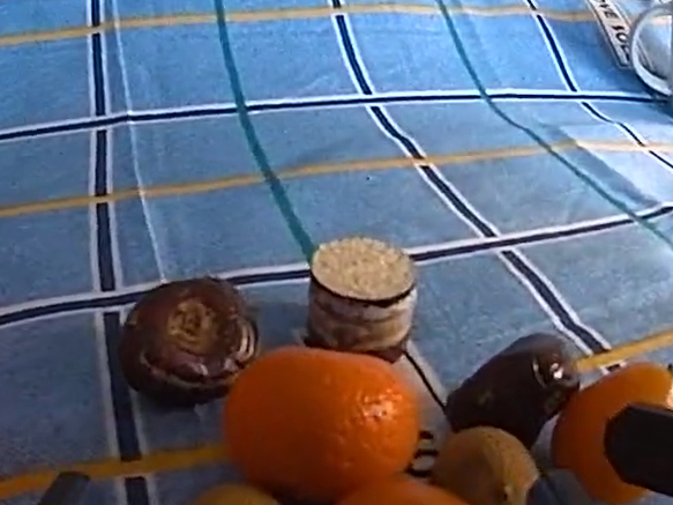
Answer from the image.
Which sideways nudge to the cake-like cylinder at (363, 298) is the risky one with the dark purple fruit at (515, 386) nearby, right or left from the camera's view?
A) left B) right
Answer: B
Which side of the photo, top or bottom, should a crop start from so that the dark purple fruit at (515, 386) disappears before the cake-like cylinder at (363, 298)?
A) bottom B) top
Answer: A
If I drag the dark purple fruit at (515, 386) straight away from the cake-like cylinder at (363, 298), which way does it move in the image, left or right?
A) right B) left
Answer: A
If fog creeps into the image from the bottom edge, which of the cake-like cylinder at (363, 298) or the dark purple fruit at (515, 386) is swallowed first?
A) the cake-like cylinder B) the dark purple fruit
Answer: B
